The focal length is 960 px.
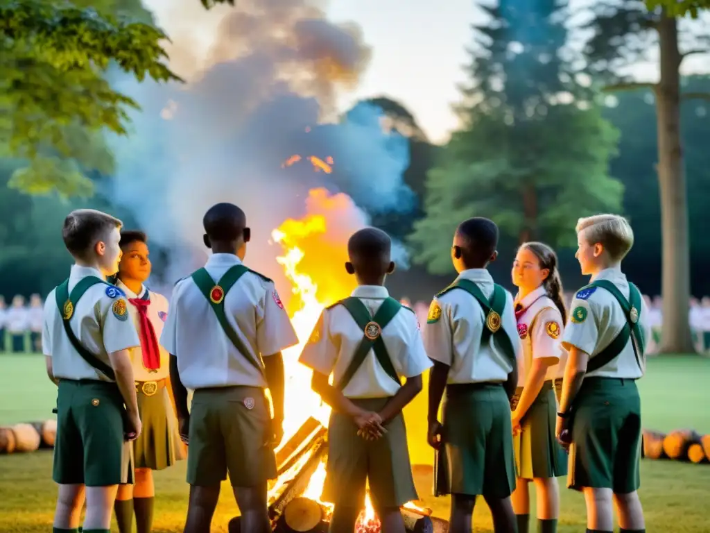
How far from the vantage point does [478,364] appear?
4.93m

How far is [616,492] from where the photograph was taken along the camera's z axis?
17.2 ft

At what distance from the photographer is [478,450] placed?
16.1ft

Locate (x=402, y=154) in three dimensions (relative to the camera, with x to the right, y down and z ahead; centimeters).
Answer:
(62, -147, 1259)

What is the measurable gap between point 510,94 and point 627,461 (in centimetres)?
3294

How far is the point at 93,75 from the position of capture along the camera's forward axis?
14164mm

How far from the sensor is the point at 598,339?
514 cm

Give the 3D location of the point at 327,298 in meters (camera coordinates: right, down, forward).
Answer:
(-0.22, 0.25, 7.58)

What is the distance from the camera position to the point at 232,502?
7672 mm

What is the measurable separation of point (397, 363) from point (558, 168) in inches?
1246

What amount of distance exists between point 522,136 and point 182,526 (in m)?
31.2

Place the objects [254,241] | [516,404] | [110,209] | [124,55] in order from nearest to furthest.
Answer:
[516,404]
[254,241]
[124,55]
[110,209]

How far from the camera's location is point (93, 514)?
4965mm

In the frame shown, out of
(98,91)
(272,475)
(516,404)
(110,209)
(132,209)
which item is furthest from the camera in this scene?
(110,209)

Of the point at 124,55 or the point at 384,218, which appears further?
the point at 384,218

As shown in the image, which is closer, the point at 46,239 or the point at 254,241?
the point at 254,241

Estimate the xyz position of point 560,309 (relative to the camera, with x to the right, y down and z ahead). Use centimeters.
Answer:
(128, 27, 597)

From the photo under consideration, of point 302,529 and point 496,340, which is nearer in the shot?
point 496,340

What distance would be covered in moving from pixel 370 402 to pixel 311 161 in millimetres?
4591

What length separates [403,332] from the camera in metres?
4.82

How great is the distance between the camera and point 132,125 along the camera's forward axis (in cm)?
2261

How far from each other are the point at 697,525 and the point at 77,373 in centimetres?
456

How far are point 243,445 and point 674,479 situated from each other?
5.33 meters
